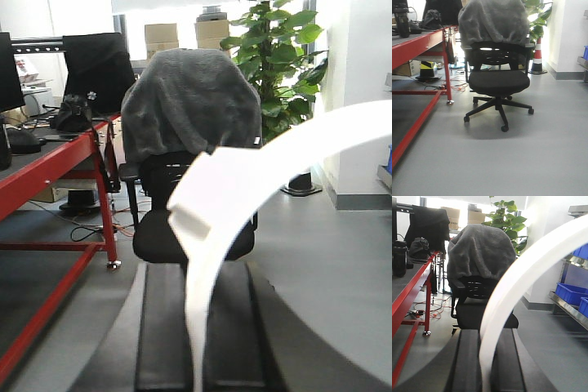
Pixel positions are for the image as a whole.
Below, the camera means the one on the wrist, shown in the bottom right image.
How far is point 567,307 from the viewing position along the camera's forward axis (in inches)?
89.74

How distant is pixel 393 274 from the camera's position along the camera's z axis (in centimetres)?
119.2

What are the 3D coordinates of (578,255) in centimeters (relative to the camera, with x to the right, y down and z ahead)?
(91.3, -40.4, 211.4)

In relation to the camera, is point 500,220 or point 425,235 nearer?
point 425,235

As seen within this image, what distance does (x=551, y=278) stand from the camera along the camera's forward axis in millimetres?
2668

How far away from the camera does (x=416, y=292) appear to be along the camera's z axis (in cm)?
118.2

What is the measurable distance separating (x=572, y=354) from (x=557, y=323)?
0.615 m

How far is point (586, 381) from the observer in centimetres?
171.2

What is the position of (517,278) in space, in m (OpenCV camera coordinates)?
(0.010, -0.006, 0.078)

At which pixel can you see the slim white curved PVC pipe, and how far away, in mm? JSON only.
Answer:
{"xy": [552, 242], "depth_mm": 77}

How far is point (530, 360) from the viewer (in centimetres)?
8.3

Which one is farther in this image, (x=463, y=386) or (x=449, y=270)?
(x=449, y=270)

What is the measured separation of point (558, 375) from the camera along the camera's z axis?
1735 millimetres

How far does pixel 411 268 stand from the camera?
138.3 centimetres

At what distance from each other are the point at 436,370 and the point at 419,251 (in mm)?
1720

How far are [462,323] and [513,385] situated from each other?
147.1 cm

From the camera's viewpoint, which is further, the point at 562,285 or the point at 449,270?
the point at 562,285

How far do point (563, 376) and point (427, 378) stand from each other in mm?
1892

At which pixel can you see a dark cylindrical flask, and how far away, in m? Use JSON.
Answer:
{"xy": [399, 257], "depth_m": 1.144}
